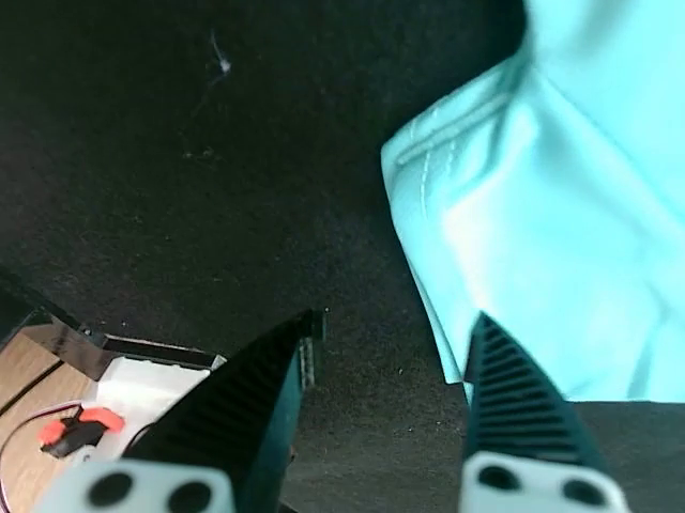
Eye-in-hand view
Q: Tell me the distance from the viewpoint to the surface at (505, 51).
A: 117 millimetres
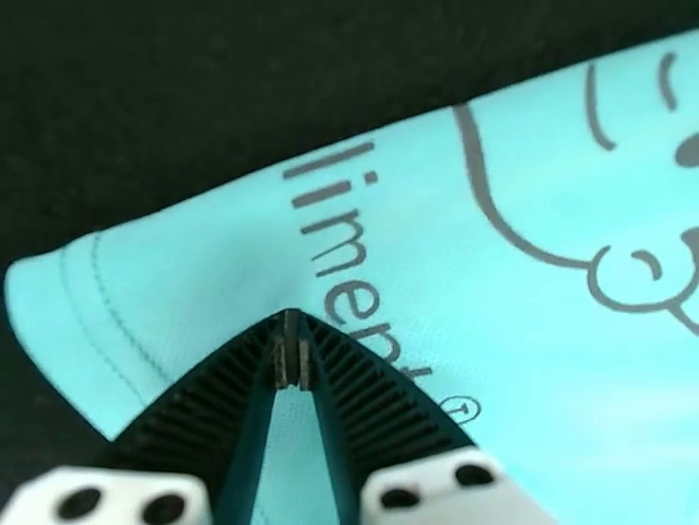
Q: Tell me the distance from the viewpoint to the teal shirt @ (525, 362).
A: 133 millimetres
